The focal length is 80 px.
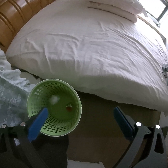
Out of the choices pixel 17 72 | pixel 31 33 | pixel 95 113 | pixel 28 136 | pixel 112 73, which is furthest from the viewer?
pixel 95 113

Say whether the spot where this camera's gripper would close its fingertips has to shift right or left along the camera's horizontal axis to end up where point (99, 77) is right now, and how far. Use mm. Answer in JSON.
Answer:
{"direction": "right", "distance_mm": 82}

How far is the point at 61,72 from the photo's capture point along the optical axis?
0.406 metres

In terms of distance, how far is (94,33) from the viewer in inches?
18.67

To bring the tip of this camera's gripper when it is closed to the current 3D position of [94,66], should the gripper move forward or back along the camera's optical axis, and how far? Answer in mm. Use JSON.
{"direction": "forward", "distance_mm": 267}

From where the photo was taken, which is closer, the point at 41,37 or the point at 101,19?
the point at 41,37

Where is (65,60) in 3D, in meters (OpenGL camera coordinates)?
(-0.096, 0.122, -0.394)

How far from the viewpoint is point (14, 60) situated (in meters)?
0.392

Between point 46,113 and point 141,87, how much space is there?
0.523 metres

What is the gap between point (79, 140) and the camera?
65.5 centimetres

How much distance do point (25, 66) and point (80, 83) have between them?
0.380m

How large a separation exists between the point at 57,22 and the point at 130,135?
752mm

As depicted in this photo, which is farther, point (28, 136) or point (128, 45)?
point (128, 45)

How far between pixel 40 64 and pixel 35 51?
0.342 ft

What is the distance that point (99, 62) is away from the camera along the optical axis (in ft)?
1.324

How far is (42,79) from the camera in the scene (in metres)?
0.480

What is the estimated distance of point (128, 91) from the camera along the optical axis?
1.441 ft

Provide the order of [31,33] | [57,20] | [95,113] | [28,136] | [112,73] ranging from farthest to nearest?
[95,113] → [57,20] → [31,33] → [112,73] → [28,136]

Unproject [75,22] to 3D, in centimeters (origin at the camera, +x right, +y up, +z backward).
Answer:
(-6.5, 49.5, -49.6)

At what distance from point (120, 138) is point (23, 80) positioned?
3.459 ft

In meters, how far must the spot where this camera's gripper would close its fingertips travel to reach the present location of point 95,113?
0.670

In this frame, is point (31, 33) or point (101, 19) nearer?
point (31, 33)

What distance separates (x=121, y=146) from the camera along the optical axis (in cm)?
66.2

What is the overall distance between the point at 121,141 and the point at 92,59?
945 millimetres

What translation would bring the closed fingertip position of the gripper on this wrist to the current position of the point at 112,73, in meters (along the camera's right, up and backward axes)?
(0.150, 0.093, -0.261)

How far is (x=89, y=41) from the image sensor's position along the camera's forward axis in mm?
449

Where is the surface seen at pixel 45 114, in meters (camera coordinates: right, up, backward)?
(-0.059, -0.047, -0.104)
